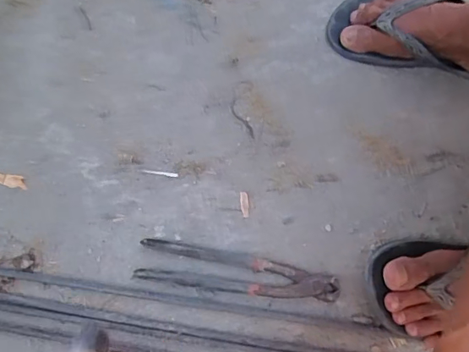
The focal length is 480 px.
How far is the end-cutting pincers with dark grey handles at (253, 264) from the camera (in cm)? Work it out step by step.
Endpoints: (142, 246), (339, 282)
Actual size ≈ 22.4 cm
Apparent size = √((339 − 142)² + (282 − 246)²) = 200 px
Depth = focal length × actual size ÷ apparent size = 480 × 22.4 ÷ 200 = 53.8 cm
